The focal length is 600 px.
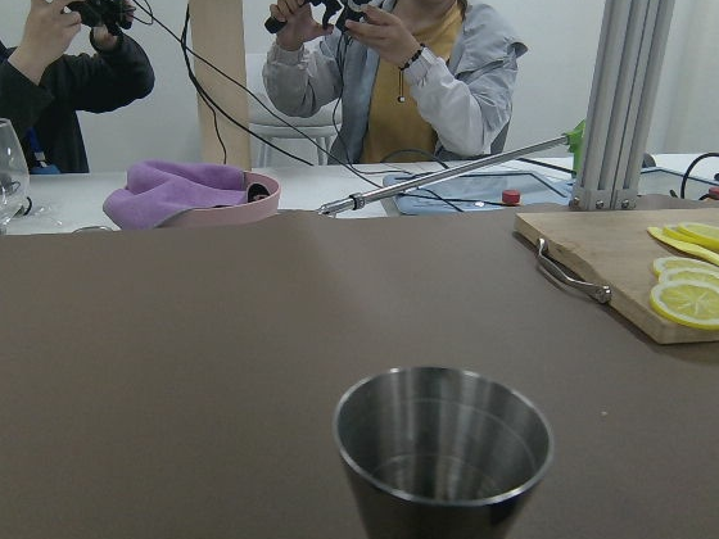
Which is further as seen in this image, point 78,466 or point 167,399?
point 167,399

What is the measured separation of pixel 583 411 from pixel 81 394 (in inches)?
10.99

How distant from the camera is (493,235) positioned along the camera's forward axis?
1.954 feet

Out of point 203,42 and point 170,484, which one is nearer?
point 170,484

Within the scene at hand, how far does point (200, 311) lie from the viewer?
43.0cm

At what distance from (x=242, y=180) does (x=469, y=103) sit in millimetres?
617

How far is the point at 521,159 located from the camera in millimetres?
1290

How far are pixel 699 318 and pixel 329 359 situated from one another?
0.793 feet

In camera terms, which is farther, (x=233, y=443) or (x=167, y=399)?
(x=167, y=399)

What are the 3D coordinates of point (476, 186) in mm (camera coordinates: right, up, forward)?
(206, 145, 1048)

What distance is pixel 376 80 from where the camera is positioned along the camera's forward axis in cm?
135.2

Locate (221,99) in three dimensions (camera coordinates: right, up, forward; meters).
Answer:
(-0.258, 0.318, 1.120)

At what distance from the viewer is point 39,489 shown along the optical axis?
26.6 cm

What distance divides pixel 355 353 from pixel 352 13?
3.132ft

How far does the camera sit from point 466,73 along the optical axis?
133.9cm

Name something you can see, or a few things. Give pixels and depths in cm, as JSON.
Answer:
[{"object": "purple cloth", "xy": [188, 191], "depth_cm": 71.7}]

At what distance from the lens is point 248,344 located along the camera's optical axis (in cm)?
38.9

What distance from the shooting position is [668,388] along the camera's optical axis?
351mm
